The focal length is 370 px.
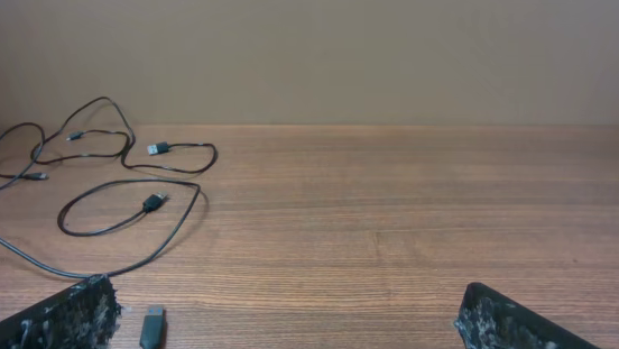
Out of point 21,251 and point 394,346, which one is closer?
point 394,346

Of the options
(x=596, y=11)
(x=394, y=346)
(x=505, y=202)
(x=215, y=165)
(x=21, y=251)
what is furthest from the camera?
(x=596, y=11)

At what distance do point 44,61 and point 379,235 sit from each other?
590 millimetres

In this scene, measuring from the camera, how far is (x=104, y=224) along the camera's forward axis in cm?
38.5

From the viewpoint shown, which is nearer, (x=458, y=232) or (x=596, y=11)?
(x=458, y=232)

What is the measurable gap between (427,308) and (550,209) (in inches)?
8.90

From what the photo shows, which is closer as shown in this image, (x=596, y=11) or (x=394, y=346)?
(x=394, y=346)

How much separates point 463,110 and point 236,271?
1.563ft

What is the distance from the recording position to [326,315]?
29.4 cm

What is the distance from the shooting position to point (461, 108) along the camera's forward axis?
617 millimetres

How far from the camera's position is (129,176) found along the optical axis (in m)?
0.473

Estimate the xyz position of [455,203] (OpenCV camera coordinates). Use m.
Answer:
(0.170, 0.034, 0.432)

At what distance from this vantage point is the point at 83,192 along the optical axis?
0.440m

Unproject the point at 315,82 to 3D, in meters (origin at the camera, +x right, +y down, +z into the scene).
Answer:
(0.009, -0.150, 0.592)

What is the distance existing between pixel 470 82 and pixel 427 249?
13.83 inches

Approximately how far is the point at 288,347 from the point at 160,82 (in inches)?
18.96

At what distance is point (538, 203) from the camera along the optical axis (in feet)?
1.429

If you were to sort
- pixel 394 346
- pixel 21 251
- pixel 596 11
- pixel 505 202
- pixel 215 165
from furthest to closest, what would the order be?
1. pixel 596 11
2. pixel 215 165
3. pixel 505 202
4. pixel 21 251
5. pixel 394 346

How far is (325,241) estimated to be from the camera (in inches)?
14.61

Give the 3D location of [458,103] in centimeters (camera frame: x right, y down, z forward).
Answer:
(24.7, -11.8, 61.3)

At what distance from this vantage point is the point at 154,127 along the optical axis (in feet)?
1.997

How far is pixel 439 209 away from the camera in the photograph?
0.423 m

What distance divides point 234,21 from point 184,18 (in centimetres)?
7.7
